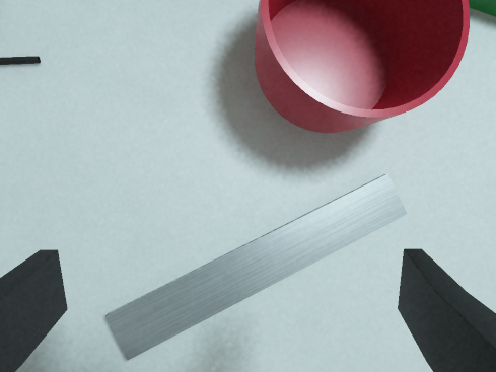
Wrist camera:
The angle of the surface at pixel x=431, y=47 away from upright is 4 deg.
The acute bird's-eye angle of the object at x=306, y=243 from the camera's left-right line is 26 deg.
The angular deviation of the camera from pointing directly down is 7 deg.
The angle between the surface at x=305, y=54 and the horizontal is 0 deg.
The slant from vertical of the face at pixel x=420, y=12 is 5 deg.
